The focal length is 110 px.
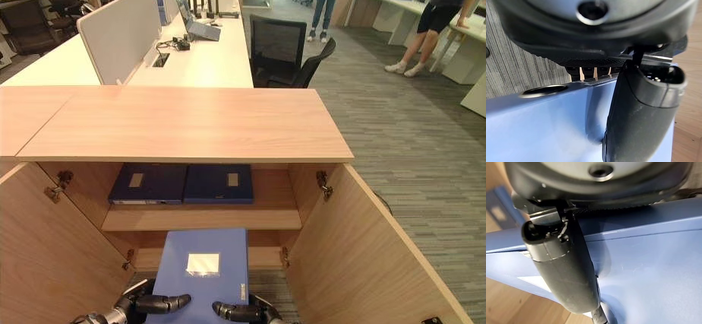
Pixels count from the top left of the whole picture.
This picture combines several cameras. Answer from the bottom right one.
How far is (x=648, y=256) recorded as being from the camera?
0.085 m

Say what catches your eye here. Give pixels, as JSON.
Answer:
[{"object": "folder", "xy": [647, 264]}]

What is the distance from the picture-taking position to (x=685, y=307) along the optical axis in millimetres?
121

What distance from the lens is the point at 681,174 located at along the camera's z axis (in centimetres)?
5.0

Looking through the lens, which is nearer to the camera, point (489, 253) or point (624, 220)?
point (624, 220)

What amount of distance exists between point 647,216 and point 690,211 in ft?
0.074

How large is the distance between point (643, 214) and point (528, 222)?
0.071 m

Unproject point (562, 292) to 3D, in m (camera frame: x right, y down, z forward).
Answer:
(-0.022, 0.034, 0.075)

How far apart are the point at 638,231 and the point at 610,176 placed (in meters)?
0.041

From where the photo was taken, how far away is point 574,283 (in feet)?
0.234

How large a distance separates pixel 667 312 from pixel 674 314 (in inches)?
0.40

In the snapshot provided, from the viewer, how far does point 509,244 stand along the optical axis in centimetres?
10.6

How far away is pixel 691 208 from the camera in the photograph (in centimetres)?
6.5

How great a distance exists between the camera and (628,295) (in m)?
0.125

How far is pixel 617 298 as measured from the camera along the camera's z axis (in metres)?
0.132

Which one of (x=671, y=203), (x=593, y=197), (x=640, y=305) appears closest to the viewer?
(x=593, y=197)

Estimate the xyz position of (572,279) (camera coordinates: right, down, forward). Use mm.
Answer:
(-14, 23, 69)

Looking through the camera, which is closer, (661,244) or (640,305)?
(661,244)
